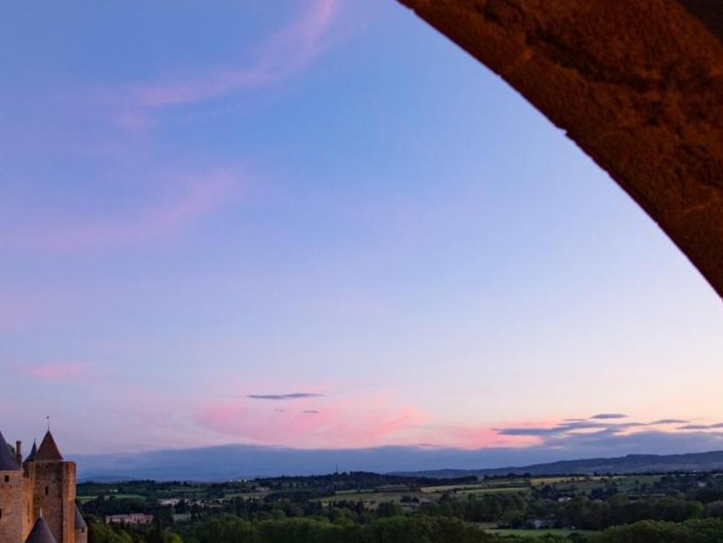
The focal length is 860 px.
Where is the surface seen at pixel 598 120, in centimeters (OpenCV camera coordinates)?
(52, -33, 195)

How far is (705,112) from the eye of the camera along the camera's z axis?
68.1 inches

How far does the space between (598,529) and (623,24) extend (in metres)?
66.9

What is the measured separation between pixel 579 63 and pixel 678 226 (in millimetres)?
459

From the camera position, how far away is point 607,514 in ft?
218

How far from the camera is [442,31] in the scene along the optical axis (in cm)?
199

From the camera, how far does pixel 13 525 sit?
29.9 meters

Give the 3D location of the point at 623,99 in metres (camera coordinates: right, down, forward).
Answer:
(0.54, -0.35, 1.85)

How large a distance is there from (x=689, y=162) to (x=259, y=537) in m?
79.9

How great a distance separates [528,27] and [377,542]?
65.3 metres

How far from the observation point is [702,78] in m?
1.67

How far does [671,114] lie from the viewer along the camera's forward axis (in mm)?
1795

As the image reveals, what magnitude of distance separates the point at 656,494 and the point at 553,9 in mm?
81736

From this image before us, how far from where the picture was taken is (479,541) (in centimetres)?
5586

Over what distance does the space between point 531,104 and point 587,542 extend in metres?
54.2

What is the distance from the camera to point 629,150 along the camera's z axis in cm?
196

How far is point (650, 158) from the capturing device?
1.94 m

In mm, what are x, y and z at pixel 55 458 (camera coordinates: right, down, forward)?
(-15384, 9377, 41687)
